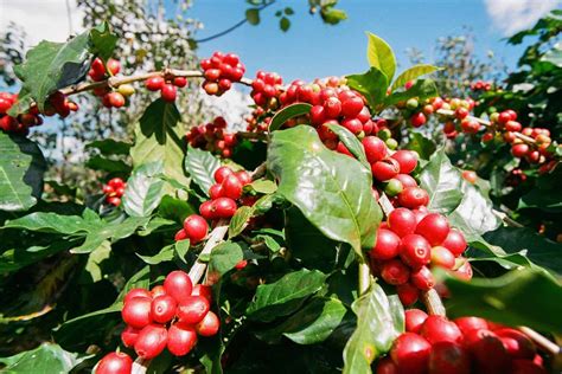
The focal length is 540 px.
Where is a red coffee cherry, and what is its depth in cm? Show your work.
Location: (517, 343)
Edge pixels: (498, 329), (534, 356)
Apparent span = sqrt((534 - 498)**2 + (356 - 329)**2) = 45 px
Actual span ~ 1.5 cm
Distance = focal length * actual span / apparent span = 540 * 1.5 / 45 = 18.0 cm
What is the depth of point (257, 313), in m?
0.269
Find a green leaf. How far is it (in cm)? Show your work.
Location: (325, 186)
Edge pixels: (274, 133), (374, 242)
Apparent span = sqrt((374 - 274)**2 + (242 - 133)**2) = 148 px
Actual span ~ 6.0 cm
Distance = focal length * actual span / apparent span = 540 * 6.0 / 148 = 21.9 cm
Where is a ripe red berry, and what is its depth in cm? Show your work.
Location: (440, 330)
Edge pixels: (422, 326), (461, 336)
Apparent span = sqrt((461 - 422)**2 + (336 - 326)**2) = 40 px
Actual span ~ 1.5 cm
Distance = focal length * actual span / apparent span = 540 * 1.5 / 40 = 20.2 cm
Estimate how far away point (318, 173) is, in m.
0.220
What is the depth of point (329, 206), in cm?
21.8
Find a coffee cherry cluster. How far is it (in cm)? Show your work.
Location: (168, 316)
Edge pixels: (121, 334), (211, 301)
Apparent span = sqrt((211 - 121)**2 + (334 - 301)**2) = 96 px
Actual span ~ 4.3 cm
Distance = focal length * actual span / apparent span = 540 * 4.3 / 96 = 24.2 cm
